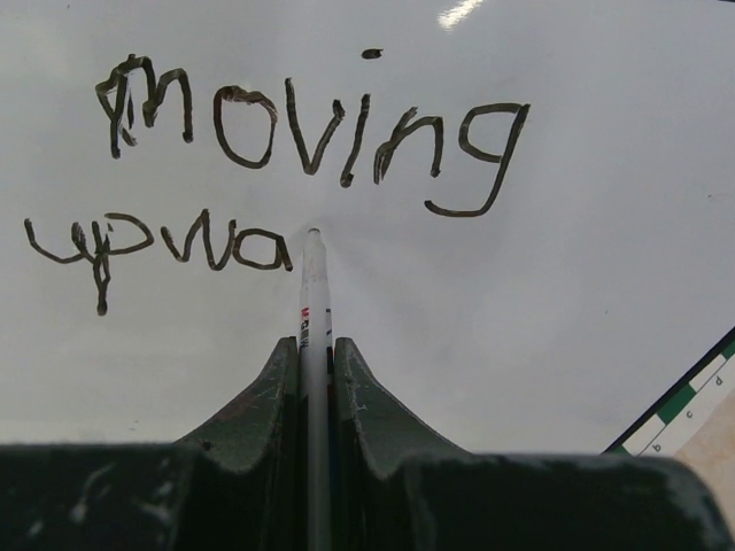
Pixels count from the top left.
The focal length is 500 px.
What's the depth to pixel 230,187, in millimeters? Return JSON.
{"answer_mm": 174}
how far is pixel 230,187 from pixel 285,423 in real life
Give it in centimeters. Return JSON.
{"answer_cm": 11.5}
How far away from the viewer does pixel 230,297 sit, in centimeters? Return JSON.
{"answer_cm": 21.0}
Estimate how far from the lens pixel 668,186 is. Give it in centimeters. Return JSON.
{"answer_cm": 18.6}
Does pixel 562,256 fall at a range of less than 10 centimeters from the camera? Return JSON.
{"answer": false}
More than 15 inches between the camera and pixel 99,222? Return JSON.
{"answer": false}
